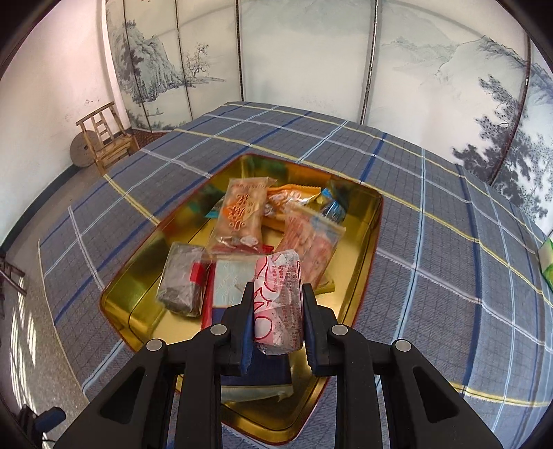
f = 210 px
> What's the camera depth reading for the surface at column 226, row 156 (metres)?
Looks like 0.345 m.
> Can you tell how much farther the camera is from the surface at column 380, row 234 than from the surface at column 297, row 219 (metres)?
About 0.056 m.
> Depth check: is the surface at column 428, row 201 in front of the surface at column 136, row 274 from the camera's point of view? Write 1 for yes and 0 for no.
0
